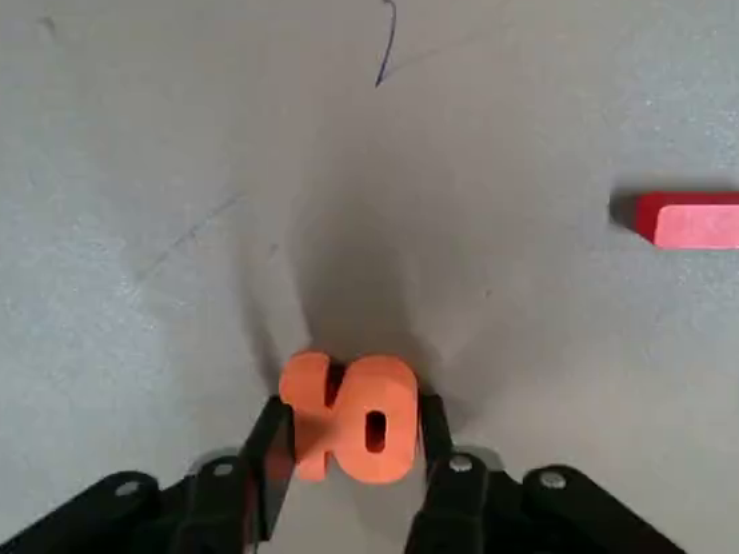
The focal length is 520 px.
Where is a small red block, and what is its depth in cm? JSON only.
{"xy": [712, 219], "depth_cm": 12.6}
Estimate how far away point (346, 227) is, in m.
0.14
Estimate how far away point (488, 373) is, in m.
0.15
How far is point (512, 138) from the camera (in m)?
0.13
